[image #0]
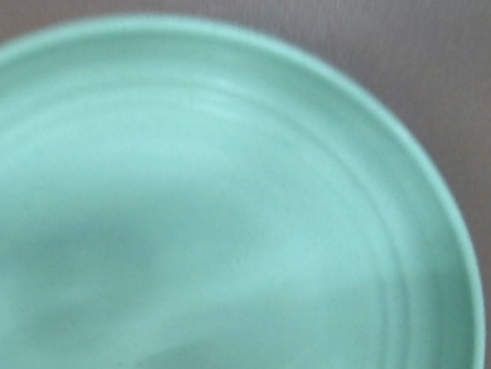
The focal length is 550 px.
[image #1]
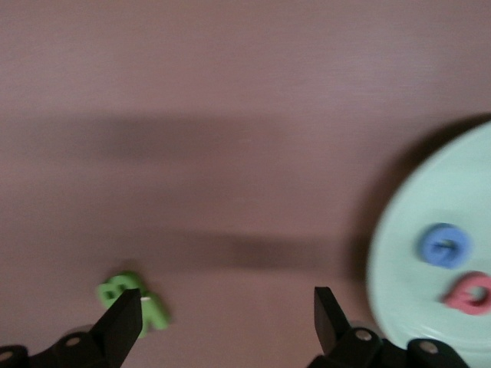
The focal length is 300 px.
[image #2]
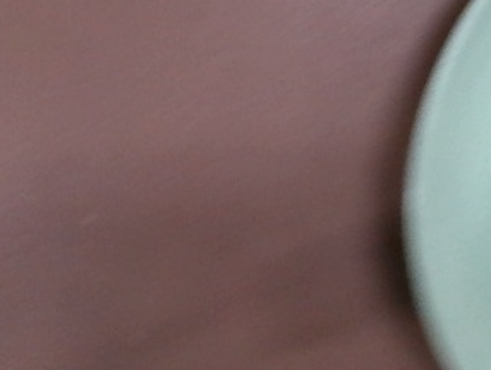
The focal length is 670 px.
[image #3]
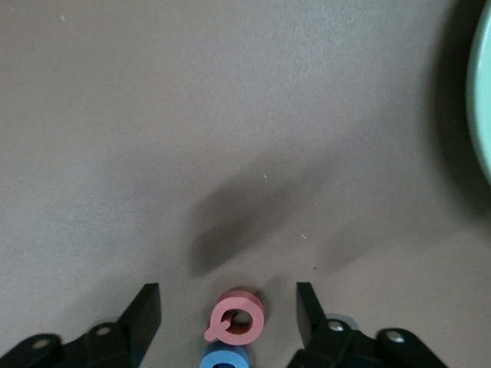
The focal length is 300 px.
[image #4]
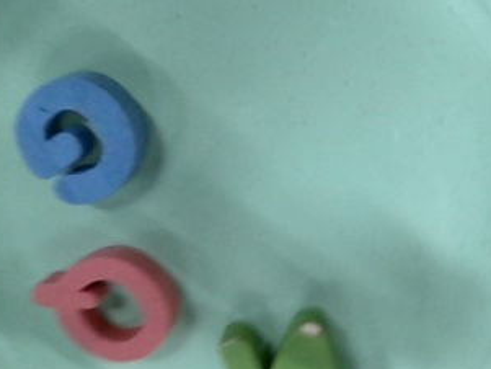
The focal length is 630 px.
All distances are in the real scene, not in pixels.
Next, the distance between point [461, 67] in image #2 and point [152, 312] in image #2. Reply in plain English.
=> Around 12.2 centimetres, point to point.
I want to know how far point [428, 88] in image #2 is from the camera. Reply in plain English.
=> I'd estimate 20.3 centimetres.
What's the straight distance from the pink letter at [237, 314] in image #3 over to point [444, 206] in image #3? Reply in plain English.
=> It comes to 13.8 centimetres.
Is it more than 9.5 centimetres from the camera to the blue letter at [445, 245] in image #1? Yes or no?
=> yes
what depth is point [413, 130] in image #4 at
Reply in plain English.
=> It's 14.7 centimetres away.
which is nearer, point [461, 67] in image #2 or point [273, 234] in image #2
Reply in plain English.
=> Looks like point [461, 67] in image #2.
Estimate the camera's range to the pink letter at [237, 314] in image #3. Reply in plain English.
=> It's roughly 18.5 centimetres from the lens.
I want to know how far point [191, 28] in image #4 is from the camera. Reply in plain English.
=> The camera is 15.1 centimetres from point [191, 28] in image #4.
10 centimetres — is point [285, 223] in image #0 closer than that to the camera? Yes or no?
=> no
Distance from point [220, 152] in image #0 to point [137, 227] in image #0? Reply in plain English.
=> Straight line: 3.5 centimetres.
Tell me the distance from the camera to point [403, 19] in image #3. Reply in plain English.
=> Point [403, 19] in image #3 sits about 15.0 centimetres away.
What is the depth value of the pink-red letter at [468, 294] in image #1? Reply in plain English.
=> It's about 21.2 centimetres away.
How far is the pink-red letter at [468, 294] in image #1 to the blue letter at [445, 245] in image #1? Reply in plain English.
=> They're about 4.4 centimetres apart.
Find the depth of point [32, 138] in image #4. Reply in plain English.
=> About 15.9 centimetres.
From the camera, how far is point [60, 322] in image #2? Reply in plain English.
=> Close to 22.1 centimetres.
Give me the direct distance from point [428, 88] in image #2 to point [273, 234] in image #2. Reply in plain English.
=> About 6.6 centimetres apart.
